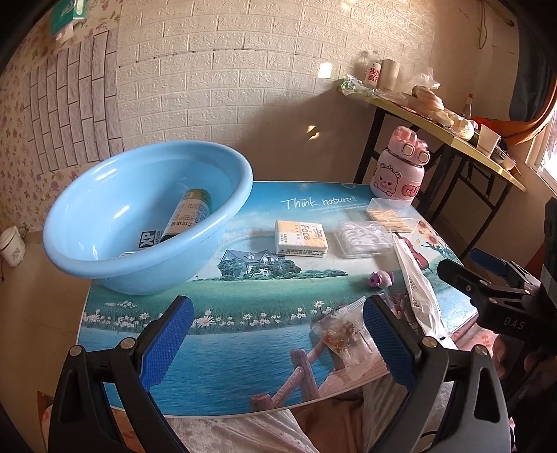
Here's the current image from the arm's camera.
Which of these is closer to the viewer: the point at <304, 362> or the point at <212, 288>?
Answer:
The point at <304, 362>.
Who's farther from the camera here, the point at <237, 124> or the point at <446, 187>?
Answer:
The point at <446, 187>, it's more distant.
distance from camera to the point at <233, 174>, in inches?
Answer:
The camera is 9.2 inches from the point at <233, 174>.
Is the point at <371, 212> nearer to the camera than the point at <420, 297>, or the other way round?
Answer:
I'd say the point at <420, 297>.
Estimate, in the real 3D scene, the distance from the point at <212, 288> to the point at <371, 212>. [inches]
Answer:
Best guess: 11.4 inches.
I want to know how far the point at <233, 174> is from the point at <446, 187>. [inches]
Answer:
Best guess: 62.1 inches.
